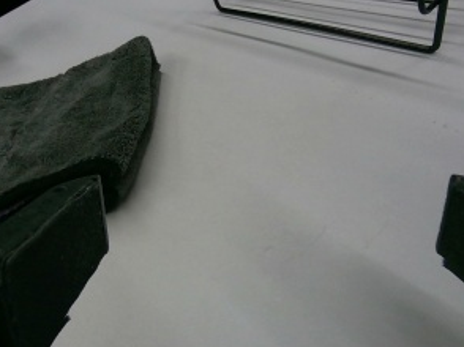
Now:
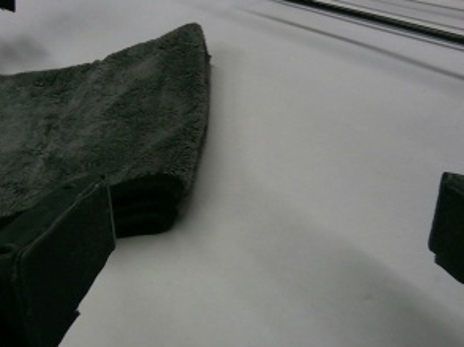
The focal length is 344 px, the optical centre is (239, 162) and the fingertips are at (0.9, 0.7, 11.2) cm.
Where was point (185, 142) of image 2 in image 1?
[124, 133]
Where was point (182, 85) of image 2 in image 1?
[129, 89]
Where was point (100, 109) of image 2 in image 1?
[58, 114]
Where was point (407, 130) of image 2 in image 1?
[318, 114]
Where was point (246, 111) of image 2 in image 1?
[187, 108]
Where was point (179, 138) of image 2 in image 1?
[119, 130]
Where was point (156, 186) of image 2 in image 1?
[93, 167]
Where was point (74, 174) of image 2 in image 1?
[32, 167]
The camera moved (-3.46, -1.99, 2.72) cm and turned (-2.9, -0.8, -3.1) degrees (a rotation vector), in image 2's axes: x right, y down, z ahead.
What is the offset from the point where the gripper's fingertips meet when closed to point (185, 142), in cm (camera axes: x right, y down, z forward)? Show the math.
In image 1: (124, 133)
Lens distortion: small
Corrected for the turn = (124, 133) rotated by (2.9, 0.8, 3.1) degrees = (131, 109)
Disparity in x = 131 - 185 = -54 px
Pixels from centre = 131 - 239 = -108 px
Depth = (focal length * move right - pixels from centre * move ahead) / disparity = (344 * (-3.46) - (-108) * 2.72) / (-54) = (-1190.24 - (-293.76)) / (-54) = -896.48 / (-54) = 16.6 cm
Right of the camera = (x - centre x) * depth / focal length = (185 - 239) * 16.6 / 344 = -2.6 cm
Down from the camera = (y - centre y) * depth / focal length = (142 - 162) * 16.6 / 344 = -1.0 cm
From the fingertips = (right, down, depth) - fingertips = (-2.6, -1.0, 16.6) - (0.9, 0.7, 11.2) = (-3.5, -1.7, 5.4) cm
Between the fingers? no
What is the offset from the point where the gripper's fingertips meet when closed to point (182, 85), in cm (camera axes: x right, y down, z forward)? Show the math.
In image 1: (129, 89)
Lens distortion: small
Corrected for the turn = (129, 89) rotated by (2.9, 0.8, 3.1) degrees = (138, 65)
Disparity in x = 138 - 182 = -44 px
Pixels from centre = 138 - 239 = -101 px
Depth = (focal length * move right - pixels from centre * move ahead) / disparity = (344 * (-3.46) - (-101) * 2.72) / (-44) = (-1190.24 - (-274.72)) / (-44) = -915.52 / (-44) = 20.8 cm
Right of the camera = (x - centre x) * depth / focal length = (182 - 239) * 20.8 / 344 = -3.4 cm
Down from the camera = (y - centre y) * depth / focal length = (85 - 162) * 20.8 / 344 = -4.7 cm
From the fingertips = (right, down, depth) - fingertips = (-3.4, -4.7, 20.8) - (0.9, 0.7, 11.2) = (-4.3, -5.4, 9.6) cm
Between the fingers? no
